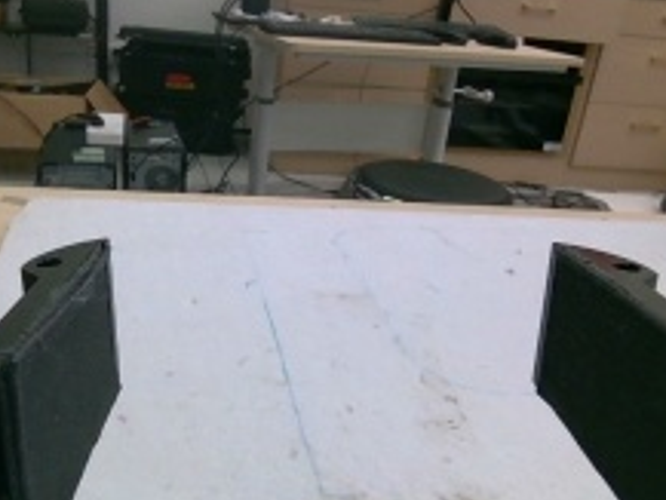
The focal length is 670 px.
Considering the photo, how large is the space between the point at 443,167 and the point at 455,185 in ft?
0.438

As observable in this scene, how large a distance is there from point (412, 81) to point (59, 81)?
1382 mm

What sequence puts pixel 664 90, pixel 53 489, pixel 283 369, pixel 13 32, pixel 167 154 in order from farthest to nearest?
pixel 664 90, pixel 13 32, pixel 167 154, pixel 283 369, pixel 53 489

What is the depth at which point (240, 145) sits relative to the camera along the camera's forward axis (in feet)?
8.847

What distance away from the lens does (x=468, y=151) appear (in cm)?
285.2

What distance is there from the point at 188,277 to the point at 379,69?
228.6 cm

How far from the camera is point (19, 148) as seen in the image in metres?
2.285

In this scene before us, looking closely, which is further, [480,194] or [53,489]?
[480,194]

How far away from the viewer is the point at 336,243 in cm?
41.5

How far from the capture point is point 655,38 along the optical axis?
278.7cm

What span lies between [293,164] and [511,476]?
224.5cm

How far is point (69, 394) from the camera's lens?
0.081 metres

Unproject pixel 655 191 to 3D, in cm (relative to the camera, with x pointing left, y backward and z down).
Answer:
(-139.5, -306.1, -25.4)

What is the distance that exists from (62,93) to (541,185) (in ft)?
6.548

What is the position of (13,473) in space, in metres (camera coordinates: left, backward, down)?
(0.034, -0.068, 0.024)

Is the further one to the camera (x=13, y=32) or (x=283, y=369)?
(x=13, y=32)

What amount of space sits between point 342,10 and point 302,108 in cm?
43.0

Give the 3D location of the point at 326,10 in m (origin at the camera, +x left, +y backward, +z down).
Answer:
(0.029, -2.484, -0.887)

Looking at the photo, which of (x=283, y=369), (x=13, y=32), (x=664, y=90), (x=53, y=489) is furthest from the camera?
(x=664, y=90)

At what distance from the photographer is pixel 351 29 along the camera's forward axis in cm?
162.2

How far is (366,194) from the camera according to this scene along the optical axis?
1.280 metres

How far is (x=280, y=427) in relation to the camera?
0.794 feet

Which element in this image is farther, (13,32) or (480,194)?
(13,32)
